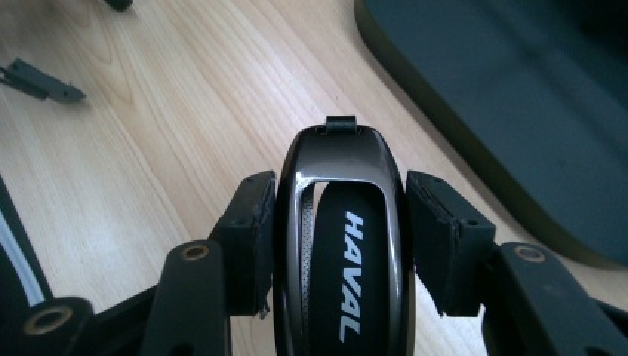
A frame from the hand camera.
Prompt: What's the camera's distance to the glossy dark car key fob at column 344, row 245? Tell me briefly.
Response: Estimated at 83 mm.

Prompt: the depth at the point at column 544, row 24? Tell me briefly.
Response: 237 mm.

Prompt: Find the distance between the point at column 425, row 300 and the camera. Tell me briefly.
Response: 195 mm.

